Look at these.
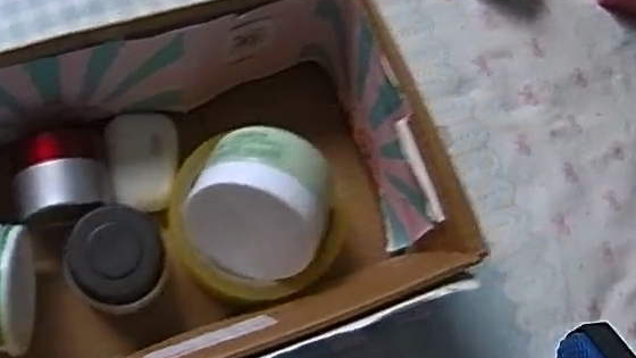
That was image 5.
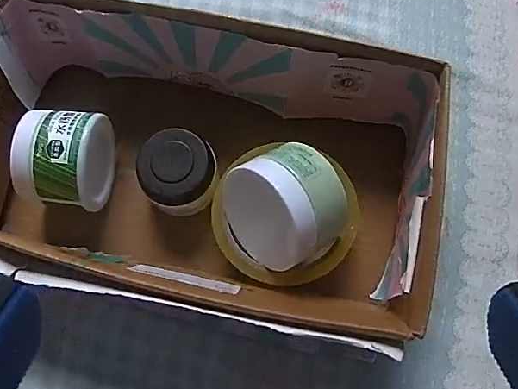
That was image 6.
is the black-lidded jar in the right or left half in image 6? Left
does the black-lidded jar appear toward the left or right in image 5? Left
